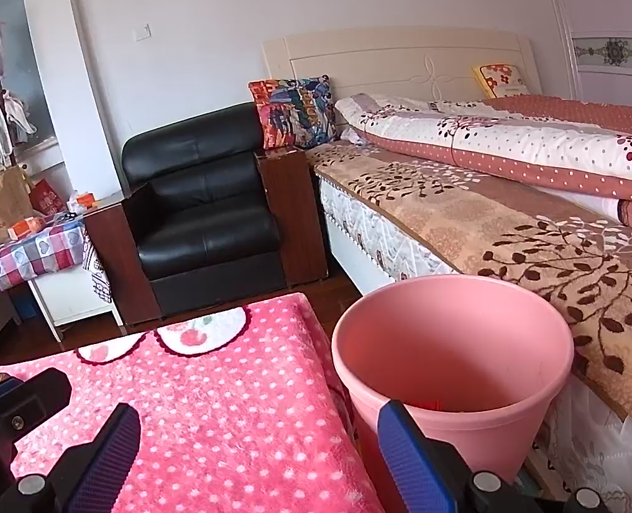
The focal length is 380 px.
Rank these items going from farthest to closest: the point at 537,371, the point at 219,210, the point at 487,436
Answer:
the point at 219,210, the point at 537,371, the point at 487,436

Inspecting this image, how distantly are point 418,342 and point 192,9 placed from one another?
6.904 ft

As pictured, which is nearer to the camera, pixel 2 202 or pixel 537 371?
pixel 537 371

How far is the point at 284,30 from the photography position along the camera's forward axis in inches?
72.16

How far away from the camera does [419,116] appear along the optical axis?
3.896 feet

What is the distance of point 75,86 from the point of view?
163.2cm

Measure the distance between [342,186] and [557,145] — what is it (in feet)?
2.127

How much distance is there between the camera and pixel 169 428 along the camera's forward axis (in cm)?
30.5

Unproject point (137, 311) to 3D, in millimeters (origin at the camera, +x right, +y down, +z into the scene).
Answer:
(-751, 221, 1479)

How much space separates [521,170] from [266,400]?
66.6 cm

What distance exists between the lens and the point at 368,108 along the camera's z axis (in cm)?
157.5

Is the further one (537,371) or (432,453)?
(537,371)

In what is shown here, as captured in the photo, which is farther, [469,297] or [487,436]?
[469,297]

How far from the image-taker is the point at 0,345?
5.147ft

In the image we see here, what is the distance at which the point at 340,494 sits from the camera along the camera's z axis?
0.704 feet

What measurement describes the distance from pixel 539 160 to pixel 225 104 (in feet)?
5.544

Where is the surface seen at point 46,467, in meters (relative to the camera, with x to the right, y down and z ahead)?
(-0.254, 0.197, 0.257)

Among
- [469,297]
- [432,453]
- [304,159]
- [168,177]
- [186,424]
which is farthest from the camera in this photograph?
[168,177]

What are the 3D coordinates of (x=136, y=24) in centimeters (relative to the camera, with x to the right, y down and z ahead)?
(-92.2, -134.0, 168.0)

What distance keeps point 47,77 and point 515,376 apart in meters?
2.344

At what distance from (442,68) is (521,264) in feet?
6.339

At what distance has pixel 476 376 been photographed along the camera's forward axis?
0.419 metres

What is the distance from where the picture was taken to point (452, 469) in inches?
3.03
